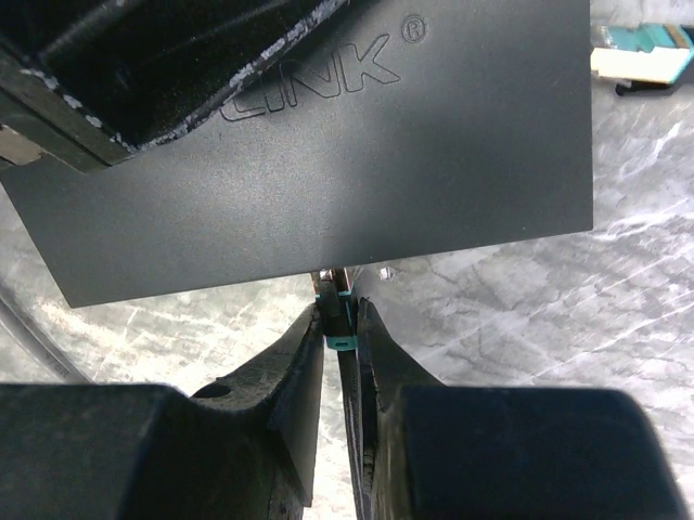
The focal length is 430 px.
Estimate the camera's range to pixel (591, 379).
[A] 15 cm
[B] 6 cm
[C] 4 cm
[D] 10 cm
=> A
Estimate the camera's range to pixel (103, 369).
[A] 58 cm
[B] 33 cm
[C] 10 cm
[D] 18 cm
=> D
Estimate the camera's range to pixel (185, 265).
[A] 12 cm
[B] 6 cm
=> A
Estimate the camera's range to pixel (281, 50).
[A] 4 cm
[B] 8 cm
=> B
Estimate the camera's range to pixel (373, 392).
[A] 20 cm
[B] 12 cm
[C] 4 cm
[D] 7 cm
=> D
